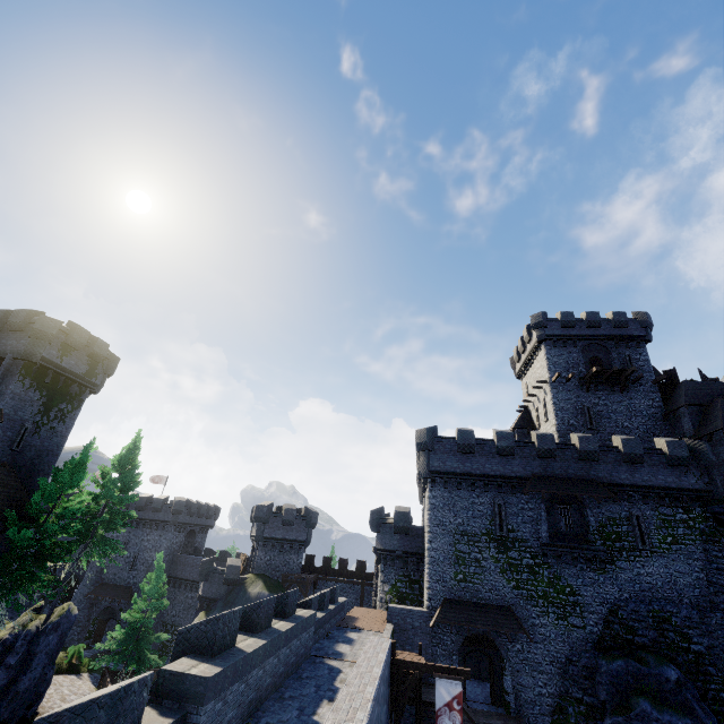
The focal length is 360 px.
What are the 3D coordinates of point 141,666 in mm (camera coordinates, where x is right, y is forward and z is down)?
(-19232, 31641, 26647)

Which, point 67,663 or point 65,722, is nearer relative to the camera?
point 65,722

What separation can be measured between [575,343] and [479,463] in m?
19.1

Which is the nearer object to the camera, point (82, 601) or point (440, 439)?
point (440, 439)

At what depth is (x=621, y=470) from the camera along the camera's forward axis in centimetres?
2686

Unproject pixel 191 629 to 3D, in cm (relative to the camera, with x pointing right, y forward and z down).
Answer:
(-473, 1006, 744)

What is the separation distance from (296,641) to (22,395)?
27.4 m

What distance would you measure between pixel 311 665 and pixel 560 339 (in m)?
36.2

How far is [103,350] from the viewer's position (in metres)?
32.5

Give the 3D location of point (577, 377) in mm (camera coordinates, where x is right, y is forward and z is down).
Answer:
(21766, 36562, 1542)

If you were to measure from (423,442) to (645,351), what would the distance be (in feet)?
85.5

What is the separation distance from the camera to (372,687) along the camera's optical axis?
1067cm

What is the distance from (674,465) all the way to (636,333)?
16.1m

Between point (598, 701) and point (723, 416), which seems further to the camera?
point (723, 416)

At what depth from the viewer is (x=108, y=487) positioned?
91.8 feet

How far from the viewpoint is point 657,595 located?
23609 mm

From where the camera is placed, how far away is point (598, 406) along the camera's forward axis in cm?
3497

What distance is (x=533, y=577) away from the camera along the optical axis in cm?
2497

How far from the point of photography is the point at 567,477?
2711 centimetres

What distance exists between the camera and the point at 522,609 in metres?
24.3

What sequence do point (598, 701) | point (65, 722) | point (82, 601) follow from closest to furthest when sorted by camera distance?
point (65, 722)
point (598, 701)
point (82, 601)

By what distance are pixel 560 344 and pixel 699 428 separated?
1313 centimetres

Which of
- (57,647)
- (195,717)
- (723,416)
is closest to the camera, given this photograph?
(195,717)
